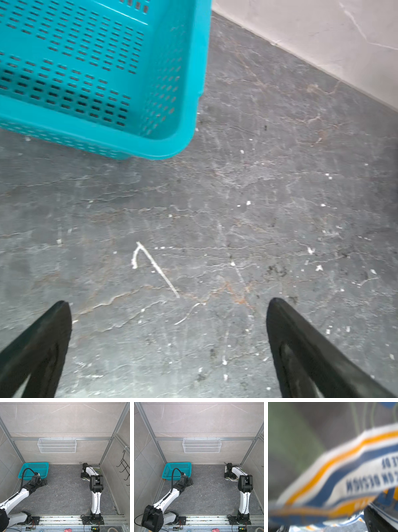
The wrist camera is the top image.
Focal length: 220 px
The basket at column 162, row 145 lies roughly 4.1 in from the fingertips.
